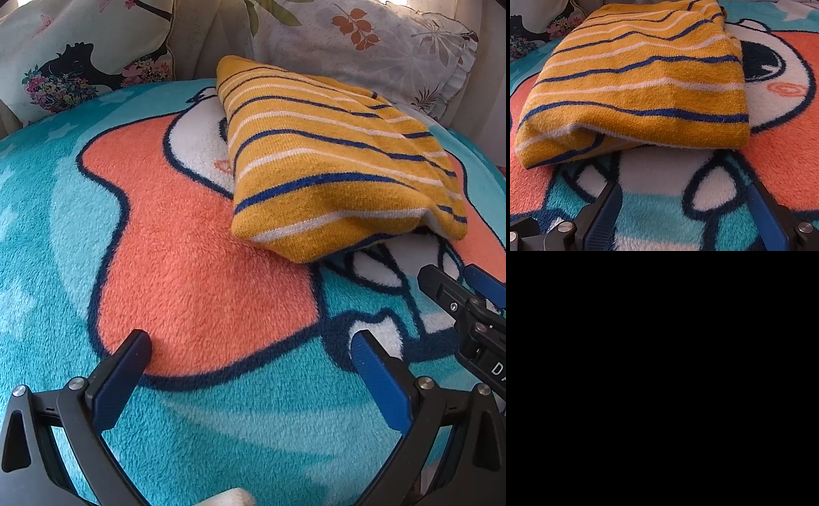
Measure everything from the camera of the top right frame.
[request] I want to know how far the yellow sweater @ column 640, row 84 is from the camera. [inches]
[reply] Roughly 5.3 in.
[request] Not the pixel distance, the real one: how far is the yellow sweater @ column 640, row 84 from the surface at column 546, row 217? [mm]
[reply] Somewhere around 125 mm.
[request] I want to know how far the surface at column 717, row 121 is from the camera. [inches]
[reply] That's 4.8 in.
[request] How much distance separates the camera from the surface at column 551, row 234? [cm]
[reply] Roughly 6.8 cm.
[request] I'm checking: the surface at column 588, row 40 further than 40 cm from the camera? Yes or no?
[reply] no
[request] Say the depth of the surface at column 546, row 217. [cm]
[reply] Its depth is about 13.5 cm.
